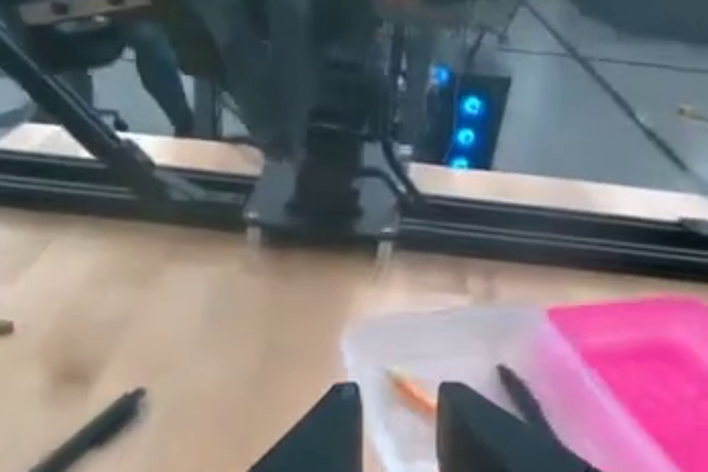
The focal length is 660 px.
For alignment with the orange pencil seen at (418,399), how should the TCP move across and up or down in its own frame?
3.2 cm right, 13.5 cm down
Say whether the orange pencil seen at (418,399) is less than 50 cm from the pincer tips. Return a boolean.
true
